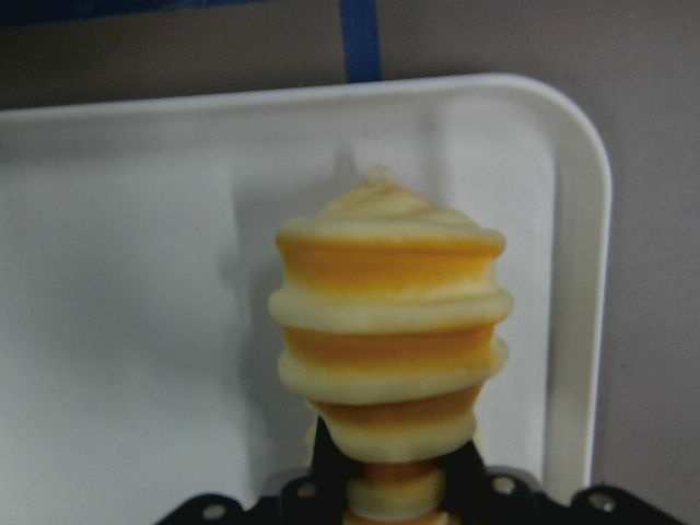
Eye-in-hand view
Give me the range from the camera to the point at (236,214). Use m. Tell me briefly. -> From the viewpoint of this photo, the point at (236,214) is 0.148 m away.
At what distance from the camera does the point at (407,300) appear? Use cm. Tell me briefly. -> In this image, the depth of the point at (407,300) is roughly 11.4 cm.
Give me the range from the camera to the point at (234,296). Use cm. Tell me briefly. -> The distance between the lens and the point at (234,296) is 15.5 cm.
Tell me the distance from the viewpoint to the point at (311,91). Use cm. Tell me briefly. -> The distance from the camera to the point at (311,91) is 13.4 cm.
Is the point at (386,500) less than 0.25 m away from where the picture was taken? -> yep
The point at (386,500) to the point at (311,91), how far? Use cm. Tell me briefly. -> From the point at (386,500) to the point at (311,91) it is 10.5 cm.
